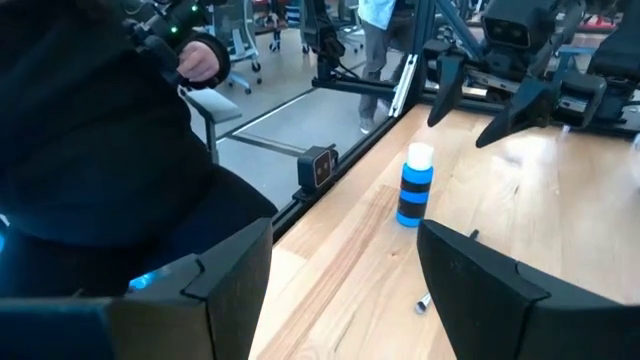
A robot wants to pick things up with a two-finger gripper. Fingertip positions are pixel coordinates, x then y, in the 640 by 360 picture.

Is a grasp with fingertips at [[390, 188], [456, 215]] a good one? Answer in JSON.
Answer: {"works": false, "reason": "misses"}

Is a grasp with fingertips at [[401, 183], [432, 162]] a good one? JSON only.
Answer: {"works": true}

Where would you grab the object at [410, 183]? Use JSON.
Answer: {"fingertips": [[386, 175], [446, 169]]}

